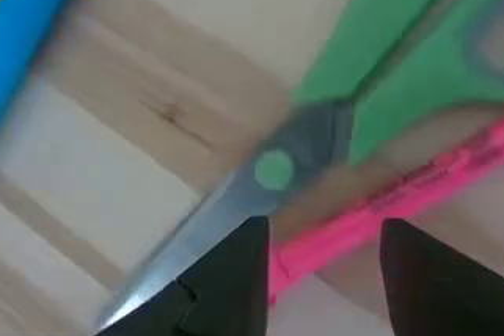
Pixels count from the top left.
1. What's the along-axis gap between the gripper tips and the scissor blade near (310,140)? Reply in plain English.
To be level with the scissor blade, the gripper must still advance 26mm.
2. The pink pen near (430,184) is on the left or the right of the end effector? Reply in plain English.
The side of the gripper that the pink pen near (430,184) is on is the right.
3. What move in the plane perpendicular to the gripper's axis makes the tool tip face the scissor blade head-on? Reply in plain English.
To aim the arm at the scissor blade, jog it 3mm to the left and 12mm up.
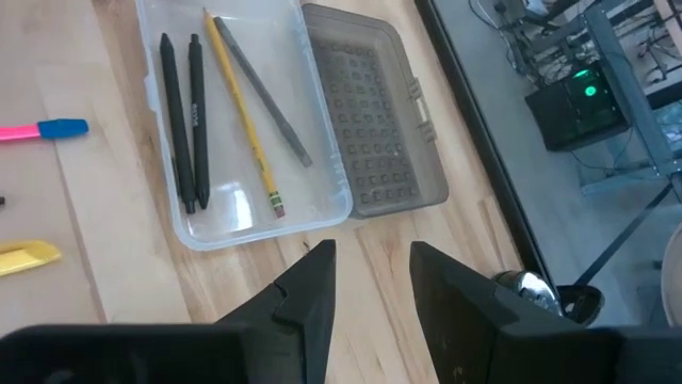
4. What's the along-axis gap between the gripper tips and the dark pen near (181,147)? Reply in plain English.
To be level with the dark pen near (181,147), the gripper must still advance 149mm.
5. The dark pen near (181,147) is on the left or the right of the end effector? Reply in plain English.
The side of the gripper that the dark pen near (181,147) is on is the left.
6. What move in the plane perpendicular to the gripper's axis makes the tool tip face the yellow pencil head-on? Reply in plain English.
To aim the arm at the yellow pencil, jog it 118mm to the left and 78mm up.
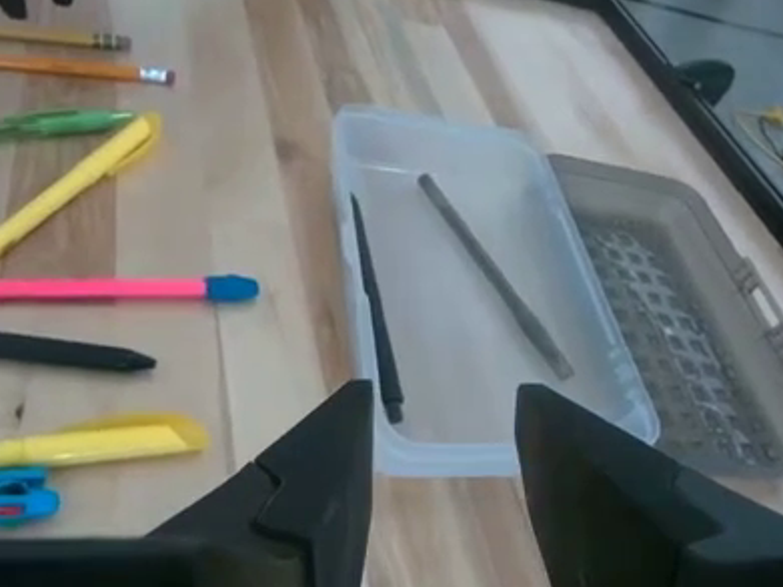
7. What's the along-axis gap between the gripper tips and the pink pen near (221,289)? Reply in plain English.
To be level with the pink pen, the gripper must still advance 182mm.
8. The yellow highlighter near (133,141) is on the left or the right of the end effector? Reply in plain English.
The side of the gripper that the yellow highlighter near (133,141) is on is the left.
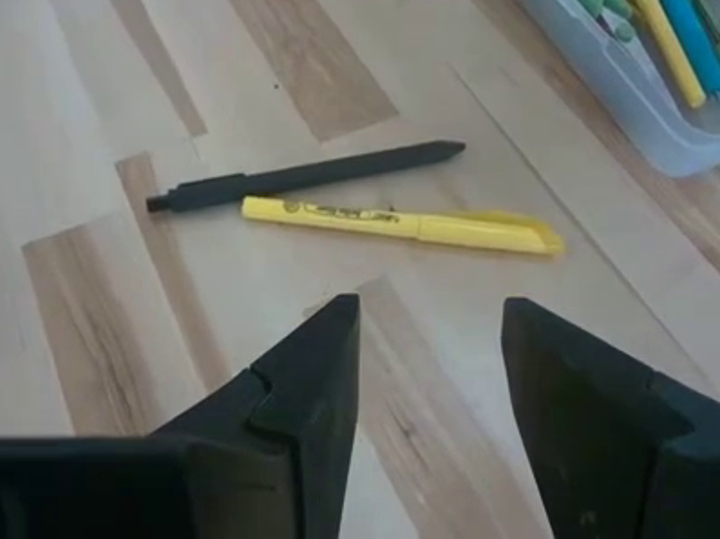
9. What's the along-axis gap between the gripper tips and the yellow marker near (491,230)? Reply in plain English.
To be level with the yellow marker near (491,230), the gripper must still advance 139mm.
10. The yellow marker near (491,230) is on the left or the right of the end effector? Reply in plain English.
The side of the gripper that the yellow marker near (491,230) is on is the right.
